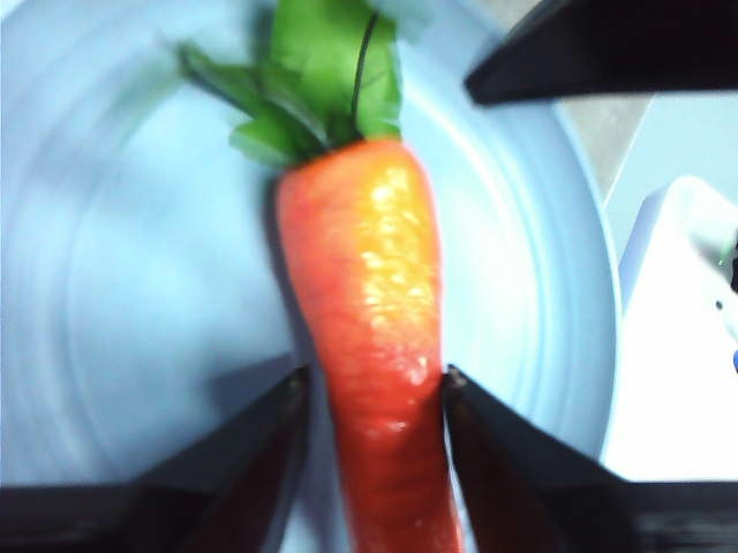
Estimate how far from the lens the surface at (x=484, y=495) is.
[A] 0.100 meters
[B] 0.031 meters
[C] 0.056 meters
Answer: A
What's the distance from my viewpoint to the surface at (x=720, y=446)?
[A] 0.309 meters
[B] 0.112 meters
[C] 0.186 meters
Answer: A
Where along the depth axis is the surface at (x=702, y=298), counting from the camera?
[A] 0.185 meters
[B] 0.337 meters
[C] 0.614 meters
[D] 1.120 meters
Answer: B
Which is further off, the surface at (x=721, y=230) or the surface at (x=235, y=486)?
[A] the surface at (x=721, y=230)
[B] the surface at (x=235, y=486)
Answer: A
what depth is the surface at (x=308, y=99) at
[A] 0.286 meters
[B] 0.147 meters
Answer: B
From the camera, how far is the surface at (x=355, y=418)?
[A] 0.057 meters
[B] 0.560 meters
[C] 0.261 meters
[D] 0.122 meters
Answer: D
